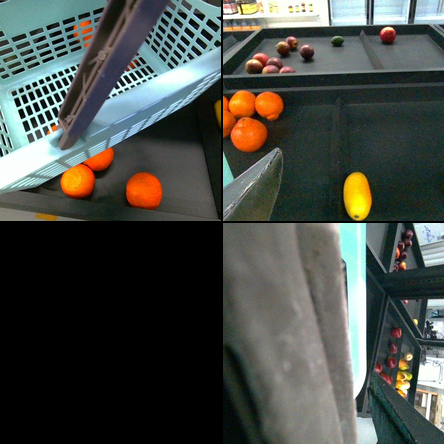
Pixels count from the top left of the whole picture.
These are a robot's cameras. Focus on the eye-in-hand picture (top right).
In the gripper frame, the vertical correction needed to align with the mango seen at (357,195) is 0.327 metres down.
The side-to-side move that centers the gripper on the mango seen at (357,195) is 0.002 metres to the left.
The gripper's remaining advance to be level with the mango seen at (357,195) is 0.237 metres.
